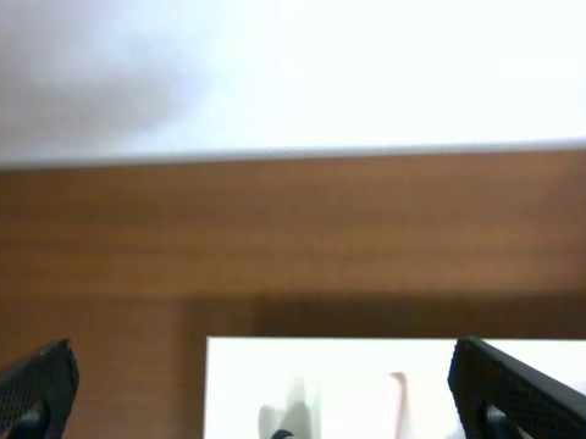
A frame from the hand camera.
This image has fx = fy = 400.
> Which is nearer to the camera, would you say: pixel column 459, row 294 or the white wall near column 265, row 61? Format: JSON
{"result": "white wall near column 265, row 61"}
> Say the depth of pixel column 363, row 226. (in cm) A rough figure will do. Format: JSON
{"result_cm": 42}
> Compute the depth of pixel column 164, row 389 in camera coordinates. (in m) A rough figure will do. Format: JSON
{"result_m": 0.37}
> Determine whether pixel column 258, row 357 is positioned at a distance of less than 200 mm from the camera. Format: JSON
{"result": false}
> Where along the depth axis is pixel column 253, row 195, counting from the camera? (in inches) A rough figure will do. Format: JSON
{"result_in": 17}
